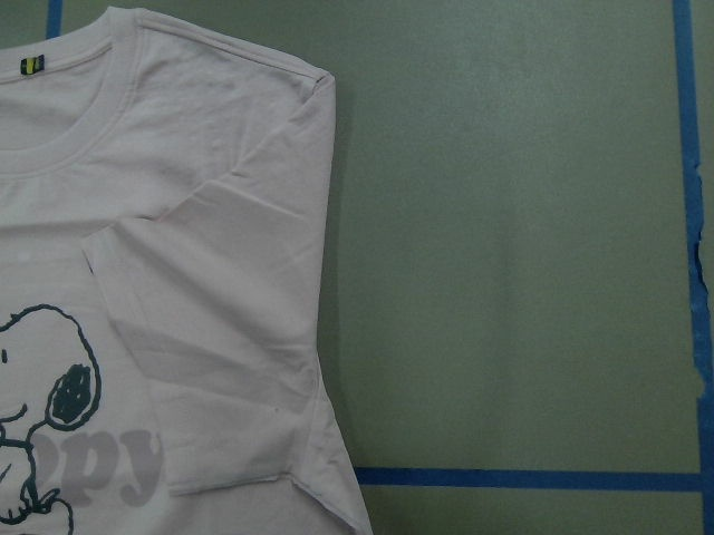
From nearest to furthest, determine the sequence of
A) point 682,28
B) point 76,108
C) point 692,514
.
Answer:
point 692,514 < point 682,28 < point 76,108

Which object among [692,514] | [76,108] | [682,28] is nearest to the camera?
[692,514]

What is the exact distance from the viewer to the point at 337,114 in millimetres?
320

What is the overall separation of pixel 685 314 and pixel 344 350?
7.59 inches

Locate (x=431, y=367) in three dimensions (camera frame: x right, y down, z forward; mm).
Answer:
(42, 59, 298)

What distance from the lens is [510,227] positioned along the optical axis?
0.302 metres

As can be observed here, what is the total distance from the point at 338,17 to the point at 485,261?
17.9cm

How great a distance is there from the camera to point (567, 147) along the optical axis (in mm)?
303

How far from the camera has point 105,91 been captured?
33.5 centimetres

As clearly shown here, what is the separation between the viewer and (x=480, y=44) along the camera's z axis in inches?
12.40

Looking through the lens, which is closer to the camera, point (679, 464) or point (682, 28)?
point (679, 464)

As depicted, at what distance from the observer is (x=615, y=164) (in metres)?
0.299

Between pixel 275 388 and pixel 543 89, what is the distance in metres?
0.238

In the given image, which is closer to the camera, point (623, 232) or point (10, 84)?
point (623, 232)

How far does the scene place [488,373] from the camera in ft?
0.965

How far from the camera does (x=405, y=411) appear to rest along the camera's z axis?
29.6 centimetres

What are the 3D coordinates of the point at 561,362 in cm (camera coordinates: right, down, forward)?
(11.5, 5.5, 29.1)

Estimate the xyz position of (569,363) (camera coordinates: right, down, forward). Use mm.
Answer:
(119, 55, 290)

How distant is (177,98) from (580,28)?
0.253 m

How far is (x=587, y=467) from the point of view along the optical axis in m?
0.284

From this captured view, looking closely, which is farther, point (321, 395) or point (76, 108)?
point (76, 108)

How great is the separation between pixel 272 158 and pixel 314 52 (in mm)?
73

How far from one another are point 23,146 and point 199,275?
5.90 inches
